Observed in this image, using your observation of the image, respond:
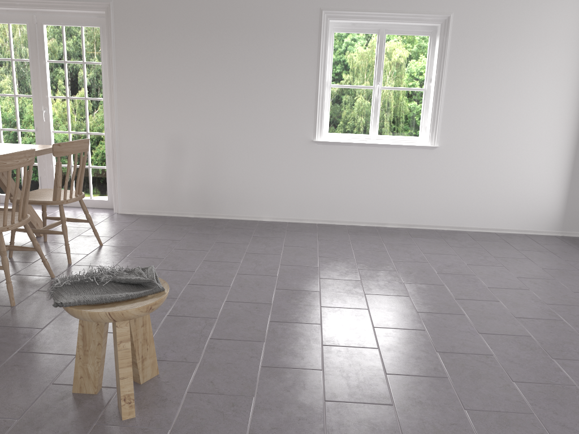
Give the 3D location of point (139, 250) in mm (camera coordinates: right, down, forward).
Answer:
(-1232, 276, 4116)

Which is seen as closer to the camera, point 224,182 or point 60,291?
point 60,291

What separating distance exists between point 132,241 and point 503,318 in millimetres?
2993

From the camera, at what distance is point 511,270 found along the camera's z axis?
4.00 metres

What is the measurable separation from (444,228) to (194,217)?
2.60m

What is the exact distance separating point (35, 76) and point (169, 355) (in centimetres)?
400

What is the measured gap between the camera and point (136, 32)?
486 cm

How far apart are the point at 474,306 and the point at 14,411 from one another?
8.66 feet

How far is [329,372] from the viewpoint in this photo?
7.96ft

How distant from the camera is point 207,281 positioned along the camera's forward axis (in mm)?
3507

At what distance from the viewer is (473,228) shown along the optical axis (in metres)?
5.17

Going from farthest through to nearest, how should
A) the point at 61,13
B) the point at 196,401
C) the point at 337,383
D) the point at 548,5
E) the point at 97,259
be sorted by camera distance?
1. the point at 61,13
2. the point at 548,5
3. the point at 97,259
4. the point at 337,383
5. the point at 196,401

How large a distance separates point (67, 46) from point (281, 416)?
15.0ft

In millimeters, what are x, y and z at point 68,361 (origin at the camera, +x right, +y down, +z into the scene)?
(-1066, 698, 2421)

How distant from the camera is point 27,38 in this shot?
5.13 meters

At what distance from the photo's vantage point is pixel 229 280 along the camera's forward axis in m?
3.55

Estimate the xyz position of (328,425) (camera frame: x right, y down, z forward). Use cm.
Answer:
(16, 85, 203)

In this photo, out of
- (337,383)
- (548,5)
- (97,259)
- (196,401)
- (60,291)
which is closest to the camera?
(60,291)

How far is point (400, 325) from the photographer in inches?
117

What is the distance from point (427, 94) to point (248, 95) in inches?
70.6

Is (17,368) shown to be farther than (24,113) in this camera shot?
No

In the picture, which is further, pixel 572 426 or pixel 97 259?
pixel 97 259

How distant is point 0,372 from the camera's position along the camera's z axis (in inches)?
90.9
